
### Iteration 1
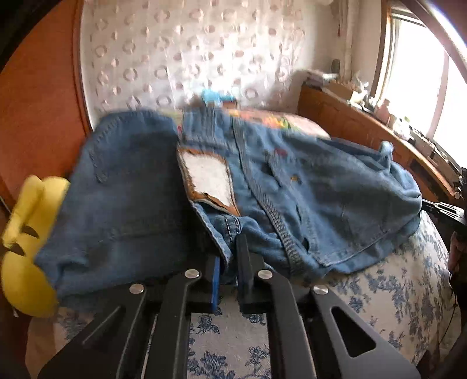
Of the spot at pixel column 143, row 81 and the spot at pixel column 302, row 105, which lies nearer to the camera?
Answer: spot at pixel column 143, row 81
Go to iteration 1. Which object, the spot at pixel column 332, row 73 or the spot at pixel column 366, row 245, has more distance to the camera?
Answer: spot at pixel column 332, row 73

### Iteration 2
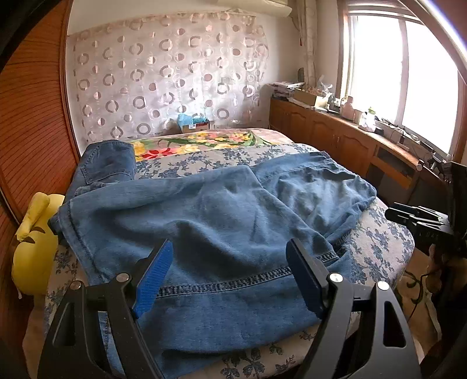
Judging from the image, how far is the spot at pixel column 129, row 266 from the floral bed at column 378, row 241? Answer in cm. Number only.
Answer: 38
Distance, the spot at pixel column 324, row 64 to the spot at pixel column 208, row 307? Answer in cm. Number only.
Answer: 243

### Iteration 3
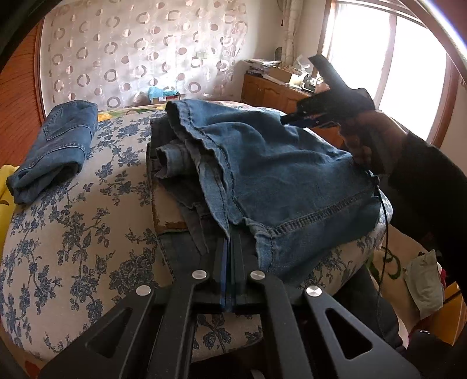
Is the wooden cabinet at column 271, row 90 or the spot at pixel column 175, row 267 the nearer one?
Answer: spot at pixel column 175, row 267
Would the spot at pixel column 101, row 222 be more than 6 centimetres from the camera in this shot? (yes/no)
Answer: yes
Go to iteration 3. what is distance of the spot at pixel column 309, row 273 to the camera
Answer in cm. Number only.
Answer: 15
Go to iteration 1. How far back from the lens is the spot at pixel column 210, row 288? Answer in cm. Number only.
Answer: 7
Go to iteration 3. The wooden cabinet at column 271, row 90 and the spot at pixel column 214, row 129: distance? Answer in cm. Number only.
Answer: 182
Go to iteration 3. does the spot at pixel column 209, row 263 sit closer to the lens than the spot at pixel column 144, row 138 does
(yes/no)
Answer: yes
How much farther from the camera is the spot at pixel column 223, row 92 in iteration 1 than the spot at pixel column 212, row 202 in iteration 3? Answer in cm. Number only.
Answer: 150
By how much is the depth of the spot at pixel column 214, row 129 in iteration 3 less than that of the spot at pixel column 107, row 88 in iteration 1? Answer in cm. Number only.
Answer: 108
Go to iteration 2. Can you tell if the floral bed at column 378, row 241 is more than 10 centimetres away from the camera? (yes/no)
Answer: yes
